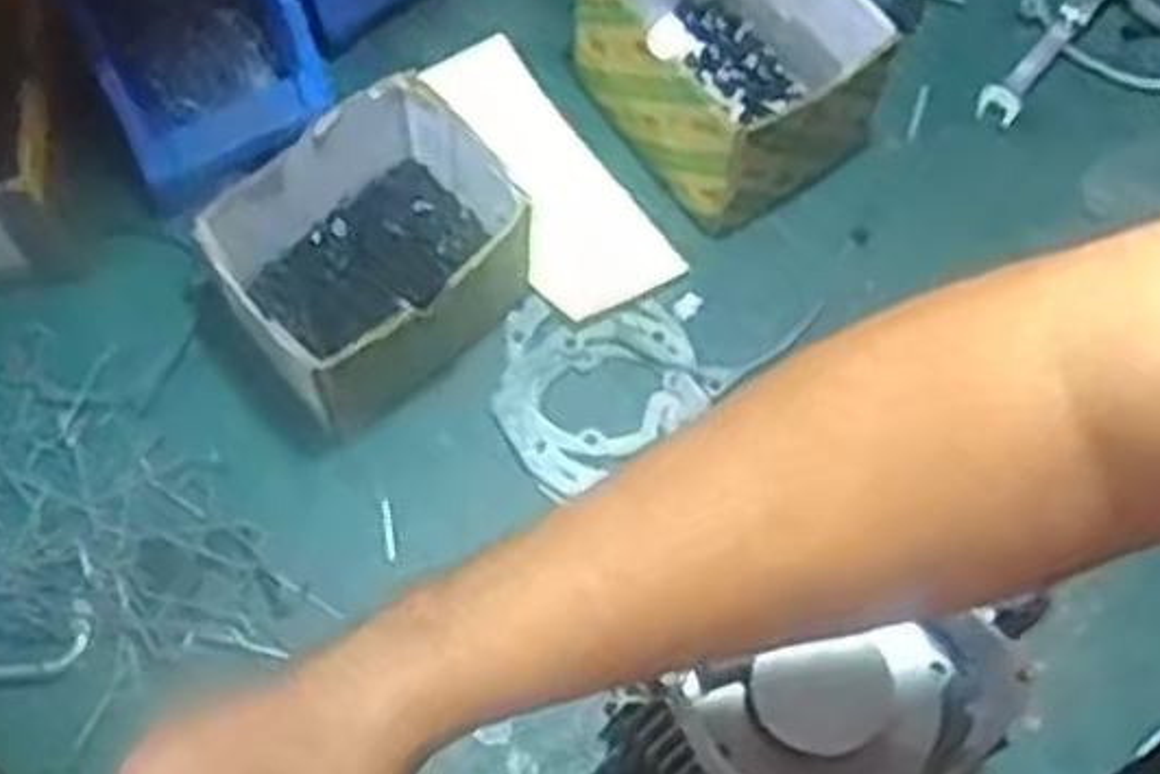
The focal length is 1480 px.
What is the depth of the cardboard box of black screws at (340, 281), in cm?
78.2
